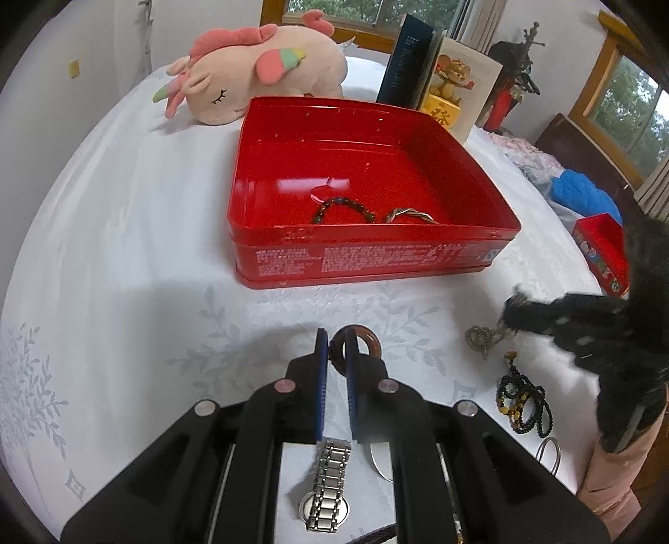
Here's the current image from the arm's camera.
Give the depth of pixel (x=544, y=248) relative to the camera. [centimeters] 30.0 cm
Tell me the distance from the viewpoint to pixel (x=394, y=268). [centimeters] 20.1 cm
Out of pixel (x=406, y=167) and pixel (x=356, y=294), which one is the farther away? Pixel (x=406, y=167)
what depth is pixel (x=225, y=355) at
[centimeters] 15.9 cm
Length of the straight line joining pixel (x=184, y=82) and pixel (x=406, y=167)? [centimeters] 32.4 cm
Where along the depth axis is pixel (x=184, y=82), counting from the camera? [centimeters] 21.4 cm
